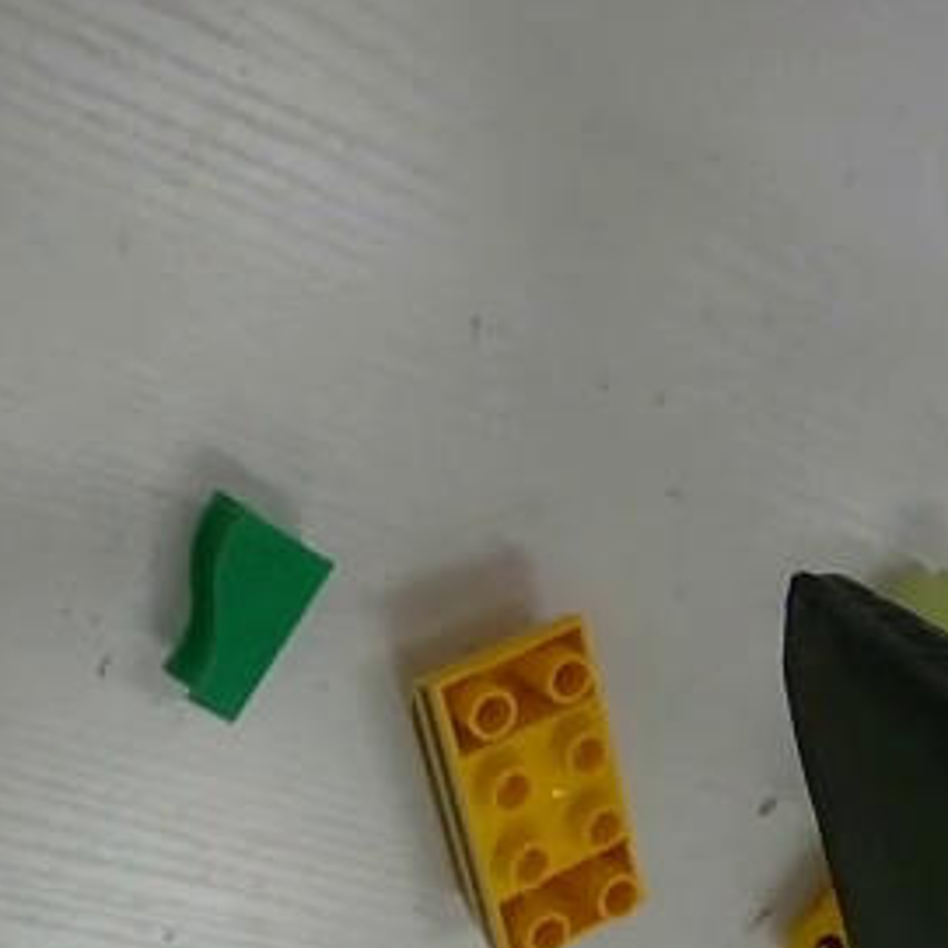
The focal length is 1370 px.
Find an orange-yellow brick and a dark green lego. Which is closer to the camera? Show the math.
Orange-yellow brick: at (519, 746), depth ~ 24.7 cm
Dark green lego: at (253, 578), depth ~ 22.3 cm
Comparison: 22.3 < 24.7
Closer to the camera: dark green lego
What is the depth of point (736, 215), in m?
0.268
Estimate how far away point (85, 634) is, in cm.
22.8
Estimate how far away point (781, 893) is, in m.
0.308
